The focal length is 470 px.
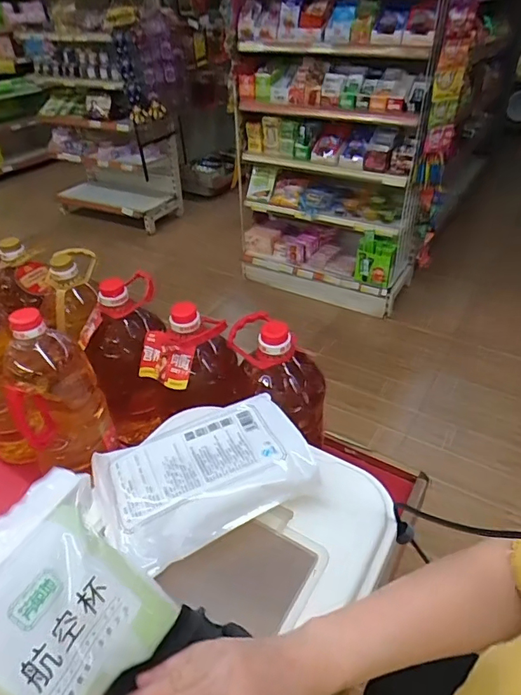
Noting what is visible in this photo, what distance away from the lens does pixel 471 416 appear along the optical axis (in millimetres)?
2007

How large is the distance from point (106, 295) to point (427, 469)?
4.637 feet

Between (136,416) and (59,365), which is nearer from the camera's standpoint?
(59,365)

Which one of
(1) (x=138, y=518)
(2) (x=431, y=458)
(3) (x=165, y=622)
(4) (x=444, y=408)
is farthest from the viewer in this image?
(4) (x=444, y=408)

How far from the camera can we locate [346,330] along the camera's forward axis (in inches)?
96.37

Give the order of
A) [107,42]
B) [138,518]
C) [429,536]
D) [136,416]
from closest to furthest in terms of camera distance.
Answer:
[138,518], [136,416], [429,536], [107,42]

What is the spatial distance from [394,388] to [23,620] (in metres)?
1.985

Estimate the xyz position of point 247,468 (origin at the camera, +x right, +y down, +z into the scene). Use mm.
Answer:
(-14, 132, 512)

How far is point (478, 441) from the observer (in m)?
1.904

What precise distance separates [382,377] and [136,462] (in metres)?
1.795

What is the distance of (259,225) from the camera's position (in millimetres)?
2588

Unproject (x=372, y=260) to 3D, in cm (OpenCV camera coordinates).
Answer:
(57.3, -44.3, 240.0)

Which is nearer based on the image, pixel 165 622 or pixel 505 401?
pixel 165 622

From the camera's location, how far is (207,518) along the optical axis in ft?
1.619

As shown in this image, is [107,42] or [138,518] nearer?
[138,518]

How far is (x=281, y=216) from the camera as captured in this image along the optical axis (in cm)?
252.7

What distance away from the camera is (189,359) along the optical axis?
73.7cm

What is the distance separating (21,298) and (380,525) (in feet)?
2.801

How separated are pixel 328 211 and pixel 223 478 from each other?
7.125ft

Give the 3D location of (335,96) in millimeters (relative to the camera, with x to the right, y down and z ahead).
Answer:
(307, -1021, 1914)

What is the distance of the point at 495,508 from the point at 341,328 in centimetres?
116.7

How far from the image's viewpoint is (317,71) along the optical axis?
1729 millimetres

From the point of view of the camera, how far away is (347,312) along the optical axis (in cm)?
268.7
